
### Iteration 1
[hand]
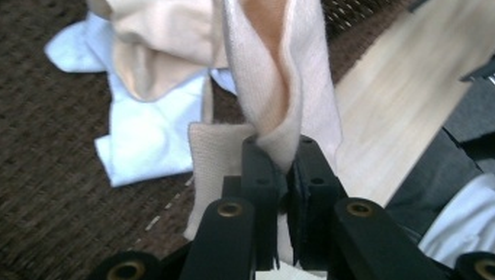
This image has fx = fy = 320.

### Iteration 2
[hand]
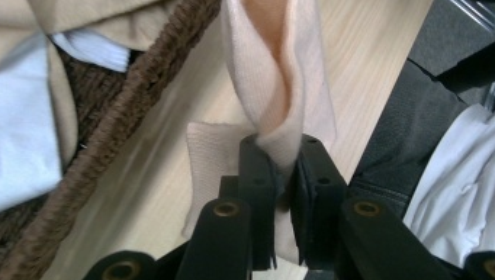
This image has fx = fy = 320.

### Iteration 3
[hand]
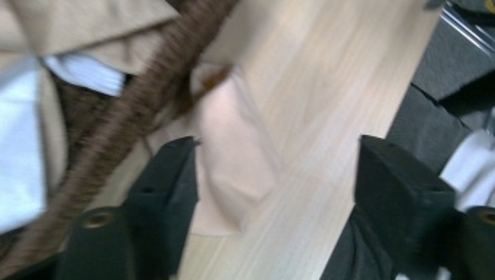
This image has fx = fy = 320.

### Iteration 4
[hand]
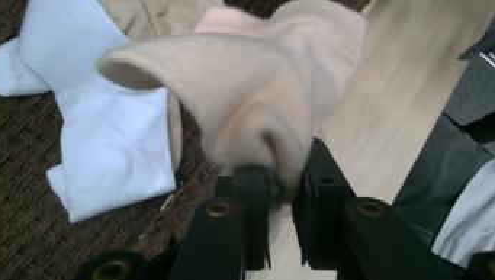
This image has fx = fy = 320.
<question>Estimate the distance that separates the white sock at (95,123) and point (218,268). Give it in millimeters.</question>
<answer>Roughly 216 millimetres.</answer>
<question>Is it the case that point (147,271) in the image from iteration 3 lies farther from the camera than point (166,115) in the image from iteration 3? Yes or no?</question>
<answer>No.</answer>
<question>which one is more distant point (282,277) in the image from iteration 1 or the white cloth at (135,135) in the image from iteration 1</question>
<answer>Point (282,277) in the image from iteration 1.</answer>
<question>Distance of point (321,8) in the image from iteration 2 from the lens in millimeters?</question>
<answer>Roughly 272 millimetres.</answer>
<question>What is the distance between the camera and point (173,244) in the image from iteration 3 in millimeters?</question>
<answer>Roughly 73 millimetres.</answer>
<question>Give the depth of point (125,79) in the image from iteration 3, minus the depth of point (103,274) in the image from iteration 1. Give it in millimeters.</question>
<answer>152 millimetres.</answer>
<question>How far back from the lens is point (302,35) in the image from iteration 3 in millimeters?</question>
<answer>Roughly 263 millimetres.</answer>
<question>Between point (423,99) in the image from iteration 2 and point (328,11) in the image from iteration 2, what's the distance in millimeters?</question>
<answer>Roughly 176 millimetres.</answer>
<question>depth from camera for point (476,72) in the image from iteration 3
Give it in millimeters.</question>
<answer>Roughly 1161 millimetres.</answer>
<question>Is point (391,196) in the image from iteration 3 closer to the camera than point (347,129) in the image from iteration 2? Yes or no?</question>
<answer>Yes.</answer>
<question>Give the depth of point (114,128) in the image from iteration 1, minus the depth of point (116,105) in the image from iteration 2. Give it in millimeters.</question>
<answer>151 millimetres.</answer>
